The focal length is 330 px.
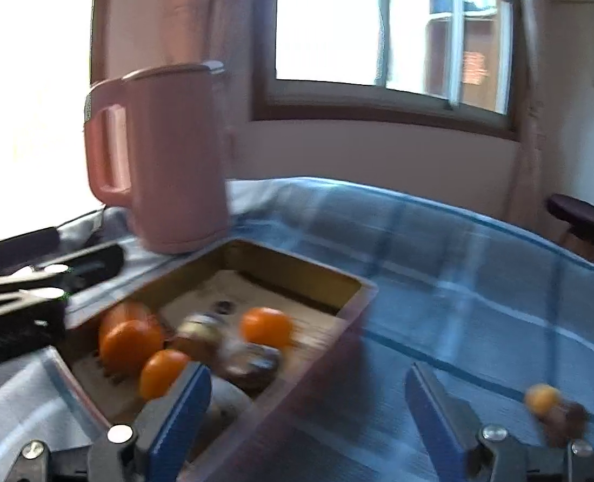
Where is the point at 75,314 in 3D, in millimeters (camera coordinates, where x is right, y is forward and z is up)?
(-221, 269, -66)

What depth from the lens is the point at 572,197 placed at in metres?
1.803

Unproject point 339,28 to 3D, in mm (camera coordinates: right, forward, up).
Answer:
(172, 1214, 930)

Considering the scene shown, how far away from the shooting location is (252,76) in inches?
41.79

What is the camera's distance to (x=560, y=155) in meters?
1.822

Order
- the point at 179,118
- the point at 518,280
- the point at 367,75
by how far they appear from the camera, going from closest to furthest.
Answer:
the point at 518,280 → the point at 179,118 → the point at 367,75

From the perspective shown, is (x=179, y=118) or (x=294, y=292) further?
(x=179, y=118)

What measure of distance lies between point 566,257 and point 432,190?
1472 mm

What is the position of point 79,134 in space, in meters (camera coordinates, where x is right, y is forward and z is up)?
(-0.736, 0.910, 0.386)

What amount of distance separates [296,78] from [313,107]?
0.472ft

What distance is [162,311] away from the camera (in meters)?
0.264

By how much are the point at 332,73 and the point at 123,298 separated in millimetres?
1351

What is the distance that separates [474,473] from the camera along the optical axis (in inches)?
2.23

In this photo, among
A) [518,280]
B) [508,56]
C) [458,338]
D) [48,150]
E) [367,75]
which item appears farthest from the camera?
[508,56]

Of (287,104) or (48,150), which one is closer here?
(48,150)

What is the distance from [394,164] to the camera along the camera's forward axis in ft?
4.912

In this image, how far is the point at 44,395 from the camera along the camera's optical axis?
0.575 feet

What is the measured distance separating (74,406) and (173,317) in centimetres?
11.5

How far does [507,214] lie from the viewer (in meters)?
2.107

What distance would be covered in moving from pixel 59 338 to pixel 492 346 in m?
0.302

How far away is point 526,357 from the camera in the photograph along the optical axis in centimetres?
22.7

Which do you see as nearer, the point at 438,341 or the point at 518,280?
the point at 438,341

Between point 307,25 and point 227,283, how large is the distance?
1251mm
